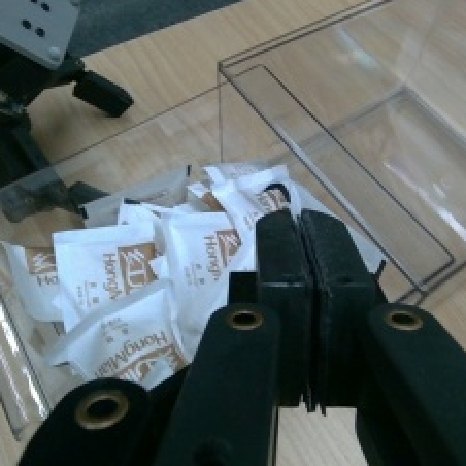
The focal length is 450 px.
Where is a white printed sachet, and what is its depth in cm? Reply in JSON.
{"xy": [104, 254], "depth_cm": 22.5}
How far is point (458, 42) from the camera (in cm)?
33.0
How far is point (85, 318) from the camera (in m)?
0.19
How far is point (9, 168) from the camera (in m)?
0.25
